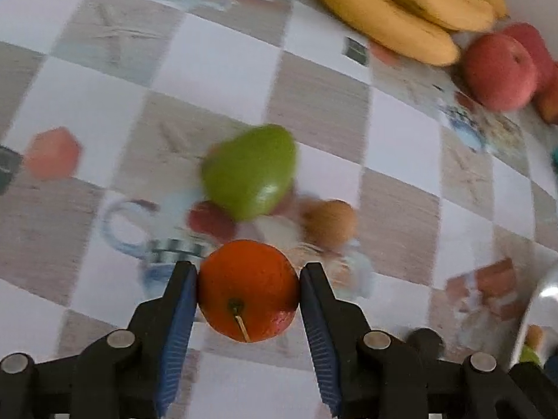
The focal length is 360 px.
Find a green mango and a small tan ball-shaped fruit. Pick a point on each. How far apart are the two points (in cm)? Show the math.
Green mango: at (249, 174), depth: about 15.7 cm
Small tan ball-shaped fruit: at (327, 222), depth: about 17.4 cm
Offset in the image plane: about 4.5 cm
Depth offset = 17.4 - 15.7 = 1.7 cm
Total distance = sqrt(offset in the image plane^2 + depth offset^2) = sqrt(4.5^2 + 1.7^2) = 4.8 cm
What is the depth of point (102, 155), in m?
0.17
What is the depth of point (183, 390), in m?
0.14
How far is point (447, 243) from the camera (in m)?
0.21
